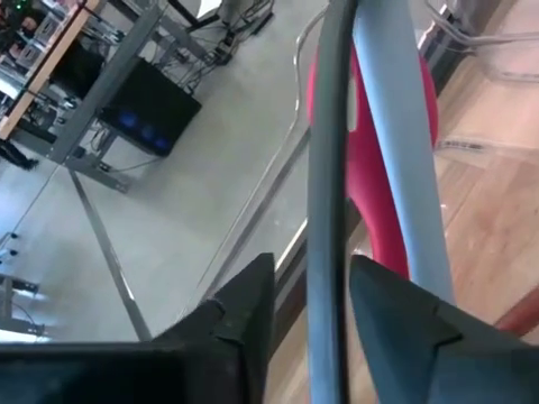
1. Relative to my gripper, is the grey utensil near (401, 168) on the left or the right? Reply in plain English.
With respect to the fingers, the grey utensil near (401, 168) is located on the right.
2. Is moving up or moving down in the wrist cam view what aims the gripper at the grey utensil near (401, 168)? Reply in plain English.
Per the wrist feed, pointing the jaws at the grey utensil near (401, 168) needs a move up.
3. How far ahead along the tool axis is the grey utensil near (401, 168) from the TCP? Reply in plain English.
Measured along the approach axis, the fingertips are short of the grey utensil near (401, 168) by 19 millimetres.
